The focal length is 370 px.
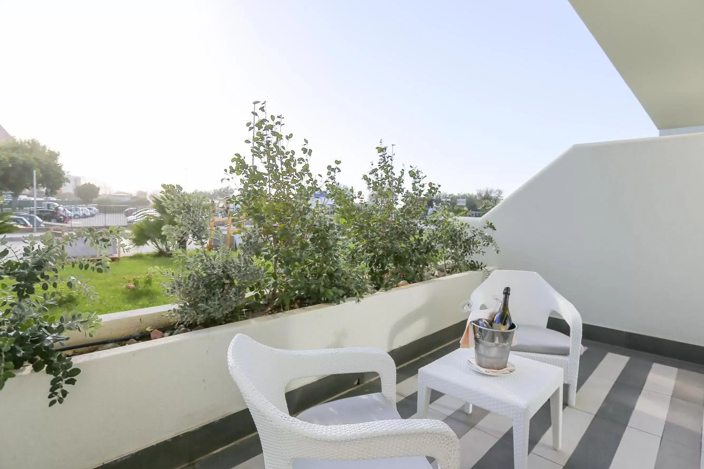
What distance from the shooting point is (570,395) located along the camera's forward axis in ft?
7.95

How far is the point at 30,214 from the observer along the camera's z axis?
6.00 ft

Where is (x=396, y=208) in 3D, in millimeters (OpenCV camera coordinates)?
(396, -235, 3282)

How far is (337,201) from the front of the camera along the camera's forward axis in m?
2.93

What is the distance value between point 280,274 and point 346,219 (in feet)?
3.14

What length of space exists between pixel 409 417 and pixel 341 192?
1680mm

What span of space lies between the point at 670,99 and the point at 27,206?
9.28 m

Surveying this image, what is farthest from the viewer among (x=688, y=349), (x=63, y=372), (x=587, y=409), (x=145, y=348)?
(x=688, y=349)

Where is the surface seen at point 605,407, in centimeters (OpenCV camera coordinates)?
(166, 113, 241)

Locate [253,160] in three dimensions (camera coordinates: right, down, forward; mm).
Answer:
(-638, -484, 2358)

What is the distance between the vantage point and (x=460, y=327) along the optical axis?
12.0 ft

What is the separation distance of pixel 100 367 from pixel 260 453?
2.93 feet

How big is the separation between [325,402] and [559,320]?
291 cm

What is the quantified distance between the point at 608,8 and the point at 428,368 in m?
4.12

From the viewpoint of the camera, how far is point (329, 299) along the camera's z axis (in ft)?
7.86

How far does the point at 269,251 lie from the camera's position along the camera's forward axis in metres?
2.26

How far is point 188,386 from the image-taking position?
1755mm

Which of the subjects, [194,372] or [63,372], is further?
[194,372]

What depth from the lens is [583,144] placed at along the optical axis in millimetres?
3771

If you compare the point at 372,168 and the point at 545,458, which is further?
the point at 372,168

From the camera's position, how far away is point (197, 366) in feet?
5.83

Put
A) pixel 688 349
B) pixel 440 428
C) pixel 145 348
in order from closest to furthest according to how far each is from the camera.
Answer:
1. pixel 440 428
2. pixel 145 348
3. pixel 688 349

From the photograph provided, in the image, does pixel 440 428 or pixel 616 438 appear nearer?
pixel 440 428
